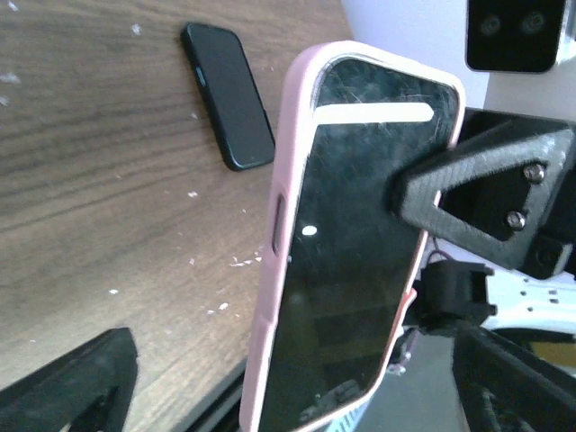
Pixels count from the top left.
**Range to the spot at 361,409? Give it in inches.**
17.3 in

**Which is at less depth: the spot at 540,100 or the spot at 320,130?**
the spot at 320,130

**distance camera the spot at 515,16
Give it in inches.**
6.0 in

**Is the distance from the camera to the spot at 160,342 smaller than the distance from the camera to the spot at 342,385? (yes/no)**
no

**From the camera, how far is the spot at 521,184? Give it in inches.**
5.8 in

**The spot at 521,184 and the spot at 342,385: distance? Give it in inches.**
4.6 in

